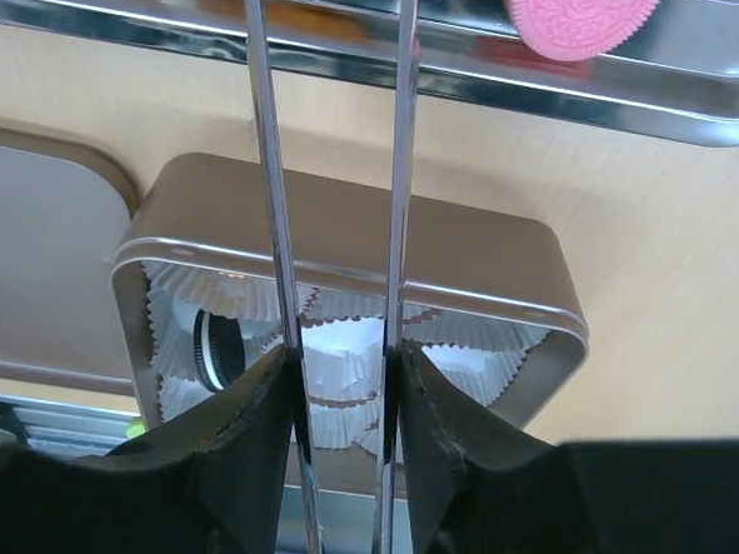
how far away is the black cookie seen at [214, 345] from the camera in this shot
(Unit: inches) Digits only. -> 9.2
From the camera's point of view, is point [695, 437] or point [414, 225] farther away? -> point [695, 437]
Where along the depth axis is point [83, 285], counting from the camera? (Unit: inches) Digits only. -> 10.1
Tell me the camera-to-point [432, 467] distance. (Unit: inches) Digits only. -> 2.9
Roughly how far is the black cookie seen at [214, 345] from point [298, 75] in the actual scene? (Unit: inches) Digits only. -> 5.0
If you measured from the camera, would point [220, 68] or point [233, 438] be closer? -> point [233, 438]
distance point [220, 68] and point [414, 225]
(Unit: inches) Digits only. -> 3.6
